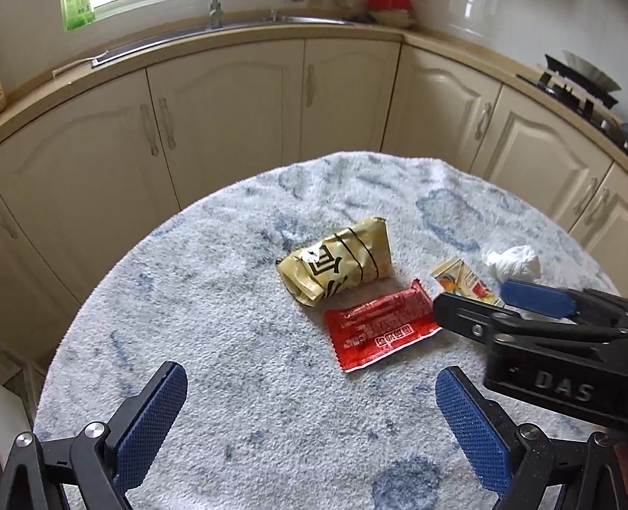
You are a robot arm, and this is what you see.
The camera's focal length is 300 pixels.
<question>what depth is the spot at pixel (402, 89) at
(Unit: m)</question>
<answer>0.984 m.</answer>
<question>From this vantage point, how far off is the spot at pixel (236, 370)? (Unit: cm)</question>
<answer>It's about 15.1 cm away.</answer>
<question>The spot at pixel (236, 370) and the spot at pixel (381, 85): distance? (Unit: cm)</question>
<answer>The distance is about 109.1 cm.</answer>
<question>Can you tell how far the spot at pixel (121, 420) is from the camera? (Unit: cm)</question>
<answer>6.5 cm from the camera.</answer>
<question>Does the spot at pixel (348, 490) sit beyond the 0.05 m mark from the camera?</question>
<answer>Yes</answer>
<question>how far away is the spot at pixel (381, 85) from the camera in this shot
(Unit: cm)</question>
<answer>96.1 cm, roughly.</answer>
